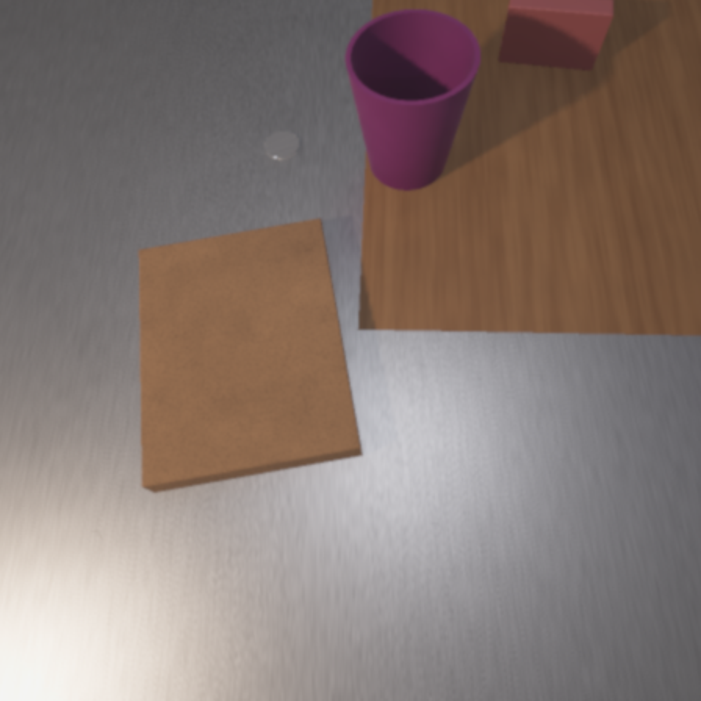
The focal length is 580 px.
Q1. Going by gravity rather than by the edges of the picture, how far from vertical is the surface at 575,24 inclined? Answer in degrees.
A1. 0°.

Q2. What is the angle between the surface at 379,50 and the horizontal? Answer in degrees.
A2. 82°.

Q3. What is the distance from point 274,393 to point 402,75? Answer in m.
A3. 0.219 m.

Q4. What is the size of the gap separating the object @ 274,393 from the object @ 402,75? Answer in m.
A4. 0.053 m.

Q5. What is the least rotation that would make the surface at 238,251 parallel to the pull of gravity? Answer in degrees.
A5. 90°.

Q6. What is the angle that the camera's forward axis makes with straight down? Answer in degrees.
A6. 23°.

